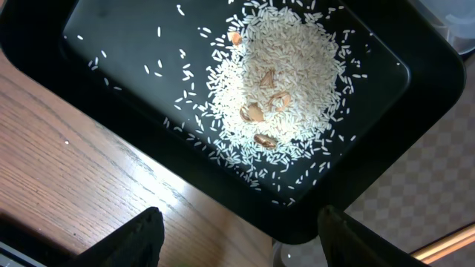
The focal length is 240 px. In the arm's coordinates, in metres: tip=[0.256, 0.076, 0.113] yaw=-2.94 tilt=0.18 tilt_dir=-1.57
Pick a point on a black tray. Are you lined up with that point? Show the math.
Black tray: at (410, 92)
Going straight down, the gripper lands at: (233, 134)
Error right in the image: about 0.148 m
Error up in the image: about 0.038 m
Image right, in the arm's axes = (cos(yaw), sin(yaw)) = (cos(-2.94), sin(-2.94)) = (-0.980, -0.200)
Image up, in the arm's axes = (-sin(yaw), cos(yaw)) = (0.200, -0.980)
Move = error right * image right + error up * image up = 0.148 * (-0.980, -0.200) + 0.038 * (0.200, -0.980) = (-0.137, -0.067) m
Goal = tip + move = (0.256, 0.076) + (-0.137, -0.067) = (0.119, 0.009) m
Length of the move = sqrt((-0.137)^2 + (-0.067)^2) = 0.153 m
Lined up (within 0.02 m)? 0.153 >= 0.02, so no
